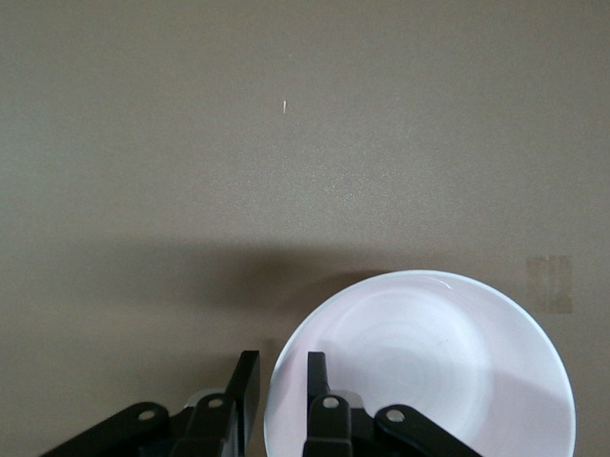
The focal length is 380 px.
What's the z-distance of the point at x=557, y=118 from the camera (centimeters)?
18 centimeters.

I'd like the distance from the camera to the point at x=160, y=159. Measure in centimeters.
19 centimeters.

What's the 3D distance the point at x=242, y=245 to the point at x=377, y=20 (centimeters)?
13 centimeters.

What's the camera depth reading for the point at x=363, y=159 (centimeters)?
18 centimeters.

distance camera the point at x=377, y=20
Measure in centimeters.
18 centimeters.

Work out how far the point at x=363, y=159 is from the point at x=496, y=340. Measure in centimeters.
10 centimeters.

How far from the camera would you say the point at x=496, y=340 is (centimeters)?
17 centimeters.

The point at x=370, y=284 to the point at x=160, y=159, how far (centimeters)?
12 centimeters.

